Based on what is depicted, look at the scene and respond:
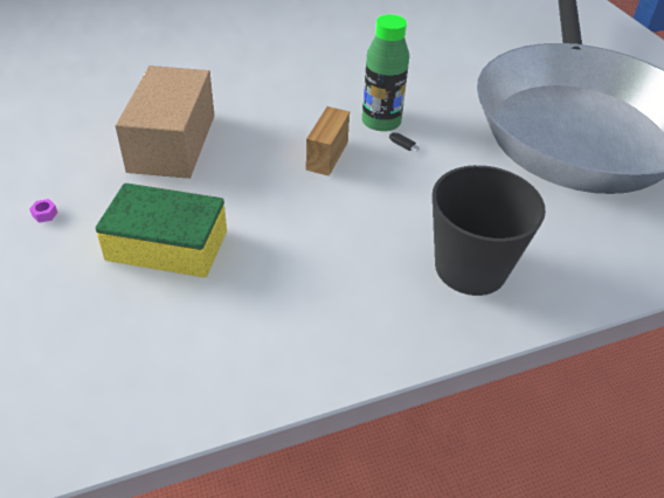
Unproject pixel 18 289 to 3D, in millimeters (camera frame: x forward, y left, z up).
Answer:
(548, 255, -32)

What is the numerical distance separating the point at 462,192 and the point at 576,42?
1.102 ft

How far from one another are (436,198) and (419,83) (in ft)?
0.96

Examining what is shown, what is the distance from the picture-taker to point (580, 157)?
68.7 cm

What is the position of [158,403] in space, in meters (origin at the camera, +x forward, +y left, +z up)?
(0.481, 0.123, -0.109)

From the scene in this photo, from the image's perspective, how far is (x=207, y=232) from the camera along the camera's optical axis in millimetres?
543

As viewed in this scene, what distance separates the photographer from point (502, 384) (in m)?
1.56

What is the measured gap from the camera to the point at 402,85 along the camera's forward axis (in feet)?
2.23

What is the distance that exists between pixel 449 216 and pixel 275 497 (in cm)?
96.7

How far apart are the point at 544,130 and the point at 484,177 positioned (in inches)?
7.98

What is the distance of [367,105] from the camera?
0.70 m

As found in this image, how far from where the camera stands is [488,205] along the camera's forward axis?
1.875 feet

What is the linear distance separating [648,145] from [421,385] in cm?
40.0

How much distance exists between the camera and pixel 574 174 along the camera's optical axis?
62.7 cm

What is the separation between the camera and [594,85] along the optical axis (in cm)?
77.5

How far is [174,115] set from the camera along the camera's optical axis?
0.62 metres

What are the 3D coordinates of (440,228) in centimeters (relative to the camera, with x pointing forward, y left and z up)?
(52.1, -8.5, 1.6)
